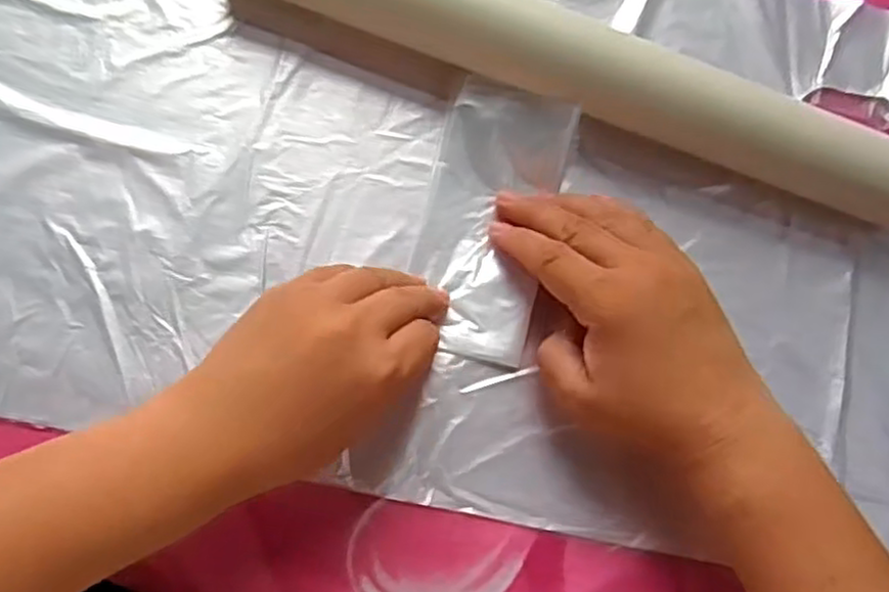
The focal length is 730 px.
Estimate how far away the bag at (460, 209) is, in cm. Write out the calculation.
Edge pixels: (517, 91), (455, 356)
True span ≈ 13.0 cm
Apparent span = √((517 − 455)² + (356 − 91)²) = 272 px
Depth = focal length × true span / apparent span = 730 × 13.0 / 272 = 34.9 cm
